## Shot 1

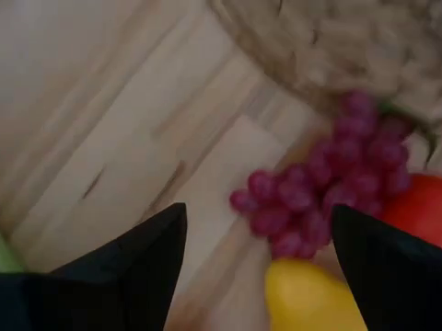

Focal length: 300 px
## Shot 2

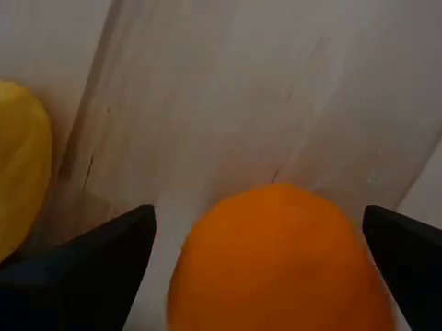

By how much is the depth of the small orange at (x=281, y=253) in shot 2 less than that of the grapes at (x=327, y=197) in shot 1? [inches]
3.1 inches
